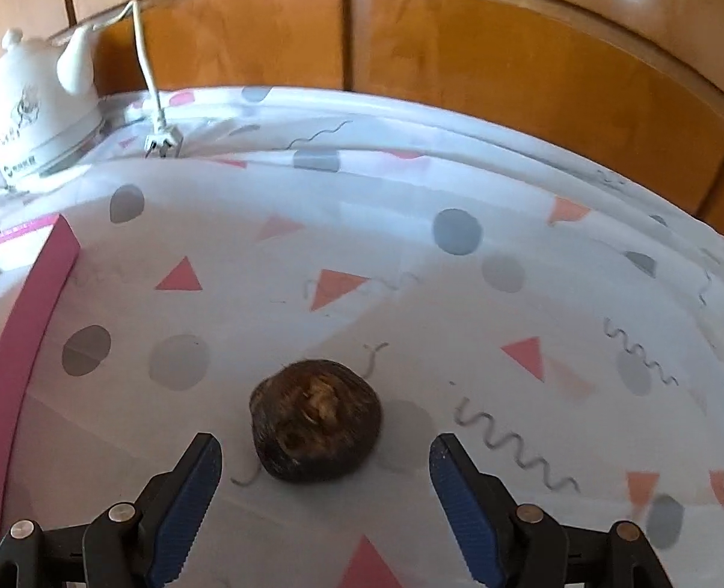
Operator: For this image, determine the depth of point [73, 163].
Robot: 11.7 in
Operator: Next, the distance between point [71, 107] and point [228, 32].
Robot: 7.3 in
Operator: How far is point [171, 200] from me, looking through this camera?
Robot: 8.6 in
